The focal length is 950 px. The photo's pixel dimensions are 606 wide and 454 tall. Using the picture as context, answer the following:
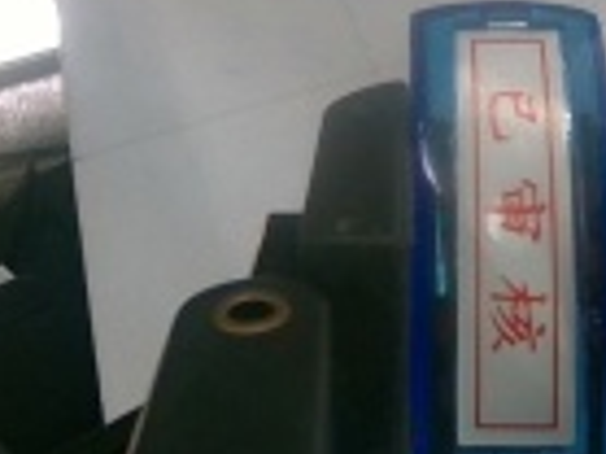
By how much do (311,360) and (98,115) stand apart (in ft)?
0.944

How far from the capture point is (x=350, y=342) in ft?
0.252

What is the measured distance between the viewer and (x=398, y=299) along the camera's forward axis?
0.076 m

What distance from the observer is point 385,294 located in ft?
0.247

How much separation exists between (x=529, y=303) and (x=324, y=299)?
0.018 m

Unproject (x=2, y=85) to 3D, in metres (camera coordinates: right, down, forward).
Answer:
(-0.410, -0.199, 1.348)

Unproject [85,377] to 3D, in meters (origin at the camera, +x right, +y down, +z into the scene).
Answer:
(-0.065, 0.045, 0.306)

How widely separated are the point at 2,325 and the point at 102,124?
0.073 metres

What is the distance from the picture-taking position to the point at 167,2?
367 millimetres

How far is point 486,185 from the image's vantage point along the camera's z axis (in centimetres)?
8.1

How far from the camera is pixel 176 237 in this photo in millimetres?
306

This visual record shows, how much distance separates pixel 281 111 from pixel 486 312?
25.3 cm

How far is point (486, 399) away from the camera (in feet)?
0.261

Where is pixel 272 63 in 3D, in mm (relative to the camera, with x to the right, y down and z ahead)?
(-10, -59, 341)

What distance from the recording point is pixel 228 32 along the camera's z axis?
35.3cm

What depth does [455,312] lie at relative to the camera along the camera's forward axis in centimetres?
8.0
